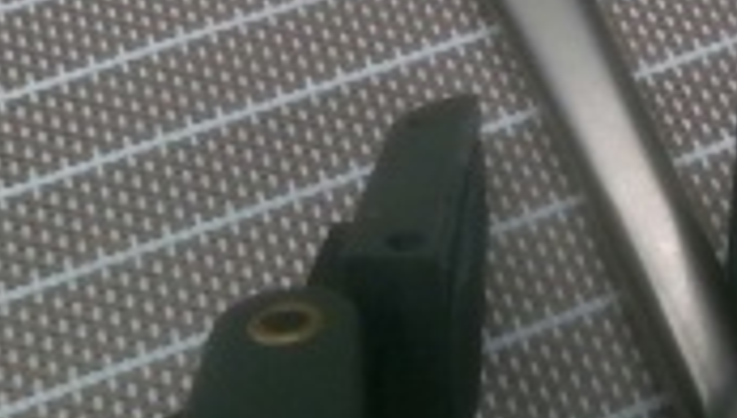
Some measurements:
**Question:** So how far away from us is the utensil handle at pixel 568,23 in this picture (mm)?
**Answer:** ~111 millimeters

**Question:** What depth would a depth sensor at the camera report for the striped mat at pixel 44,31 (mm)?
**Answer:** ~124 millimeters

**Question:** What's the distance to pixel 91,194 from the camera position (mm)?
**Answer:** ~117 millimeters

